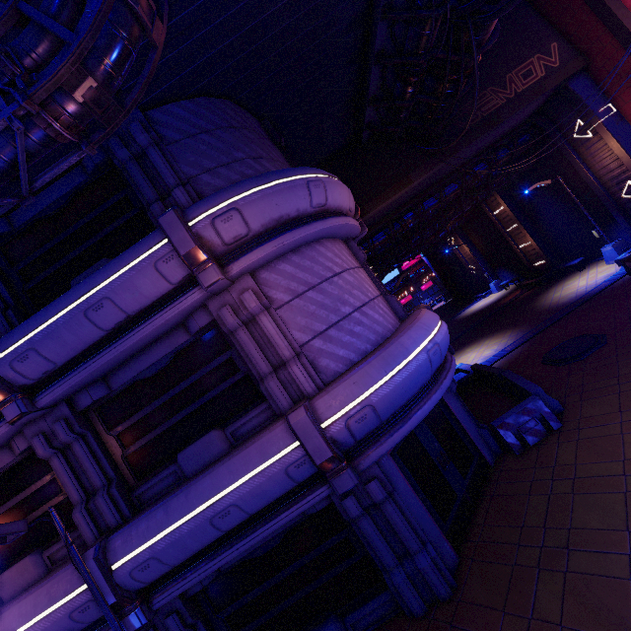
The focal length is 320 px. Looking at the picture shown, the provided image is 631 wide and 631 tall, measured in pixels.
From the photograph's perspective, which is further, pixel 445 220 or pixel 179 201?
pixel 445 220

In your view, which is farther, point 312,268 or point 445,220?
point 445,220

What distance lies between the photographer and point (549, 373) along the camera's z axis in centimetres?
1138

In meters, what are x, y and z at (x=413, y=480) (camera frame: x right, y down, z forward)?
(2.23, 3.76, 7.18)

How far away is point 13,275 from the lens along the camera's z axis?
7.67m

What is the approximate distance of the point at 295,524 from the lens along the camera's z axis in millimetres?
6918

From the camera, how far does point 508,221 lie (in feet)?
80.7

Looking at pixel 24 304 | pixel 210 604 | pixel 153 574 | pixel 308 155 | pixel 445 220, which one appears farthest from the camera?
pixel 445 220

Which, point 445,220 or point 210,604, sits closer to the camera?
point 210,604

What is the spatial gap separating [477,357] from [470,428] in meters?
9.69

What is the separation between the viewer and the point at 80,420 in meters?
7.09

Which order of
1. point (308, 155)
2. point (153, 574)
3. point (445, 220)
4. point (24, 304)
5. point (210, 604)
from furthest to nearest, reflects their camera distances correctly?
point (445, 220) > point (308, 155) > point (24, 304) > point (210, 604) > point (153, 574)

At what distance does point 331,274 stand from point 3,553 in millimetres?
10171

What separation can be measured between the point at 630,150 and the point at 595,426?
14.5 m

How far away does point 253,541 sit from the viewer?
614 centimetres

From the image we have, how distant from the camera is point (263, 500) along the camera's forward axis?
5.97 meters

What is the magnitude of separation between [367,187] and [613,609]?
1483cm

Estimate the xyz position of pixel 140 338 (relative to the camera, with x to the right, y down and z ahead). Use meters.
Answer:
(-3.66, 0.48, 6.59)

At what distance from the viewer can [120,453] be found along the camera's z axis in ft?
23.8

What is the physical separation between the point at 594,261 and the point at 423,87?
1655 centimetres

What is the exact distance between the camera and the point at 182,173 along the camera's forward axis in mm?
7316

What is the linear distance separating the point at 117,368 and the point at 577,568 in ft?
31.8

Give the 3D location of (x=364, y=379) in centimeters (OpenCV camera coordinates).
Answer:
(95, 124, 616)
